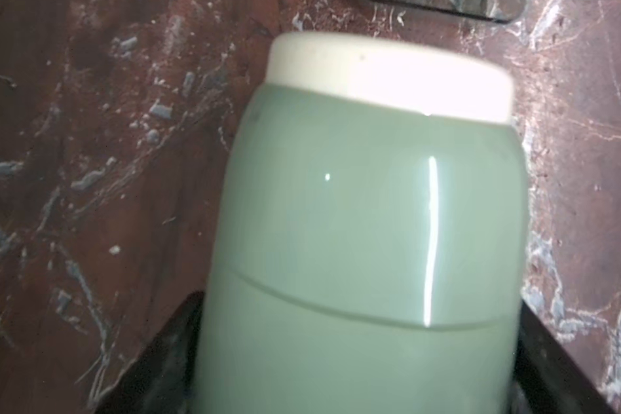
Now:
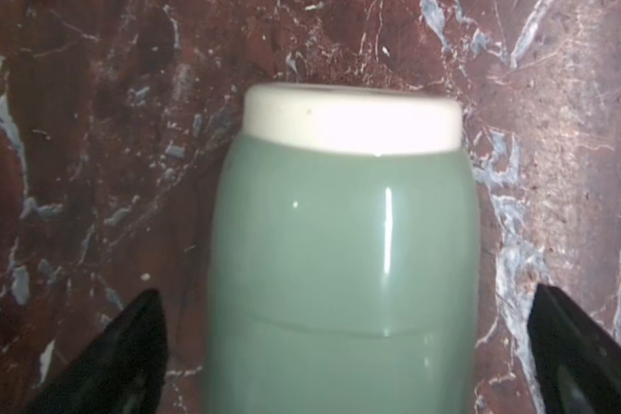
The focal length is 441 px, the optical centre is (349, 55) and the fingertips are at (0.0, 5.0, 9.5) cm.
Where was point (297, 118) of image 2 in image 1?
[344, 65]
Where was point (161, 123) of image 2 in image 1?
[147, 79]
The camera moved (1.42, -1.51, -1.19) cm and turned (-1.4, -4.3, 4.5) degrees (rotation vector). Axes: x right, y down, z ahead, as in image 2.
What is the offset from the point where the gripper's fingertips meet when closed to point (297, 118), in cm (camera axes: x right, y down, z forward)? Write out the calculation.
In image 1: (344, 65)
Lens distortion: small
Corrected for the turn = (344, 65) rotated by (1.4, 4.3, -4.5) degrees = (377, 53)
Disparity in x = 377 - 297 = 80 px
Pixels from centre = 377 - 349 = 28 px
Depth = (focal length * move right - pixels from centre * move ahead) / disparity = (441 * 1.42 - 28 * (-1.19)) / 80 = (626.22 - (-33.32)) / 80 = 659.54 / 80 = 8.2 cm
Right of the camera = (x - centre x) * depth / focal length = (297 - 349) * 8.2 / 441 = -1.0 cm
Down from the camera = (y - centre y) * depth / focal length = (118 - 55) * 8.2 / 441 = 1.2 cm
Offset = (right, down, depth) - fingertips = (-1.0, 1.2, 8.2) - (0.0, 5.0, 9.5) = (-1.0, -3.8, -1.3) cm
Would closing now pinch that exact spot? no
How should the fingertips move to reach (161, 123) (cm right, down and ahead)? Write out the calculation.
In image 1: (147, 79)
Lens distortion: small
Corrected for the turn = (147, 79) rotated by (1.4, 4.3, -4.5) degrees = (188, 82)
Disparity in y = 82 - 123 = -41 px
Pixels from centre = 82 - 55 = 27 px
Depth = (focal length * move down - pixels from centre * move ahead) / disparity = (441 * (-1.51) - 27 * (-1.19)) / (-41) = (-665.91 - (-32.13)) / (-41) = -633.78 / (-41) = 15.5 cm
Right of the camera ≈ -6.6 cm
Down from the camera ≈ 2.2 cm
Offset = (right, down, depth) - fingertips = (-6.6, 2.2, 15.5) - (0.0, 5.0, 9.5) = (-6.6, -2.8, 6.0) cm
Would closing now pinch that exact spot? no
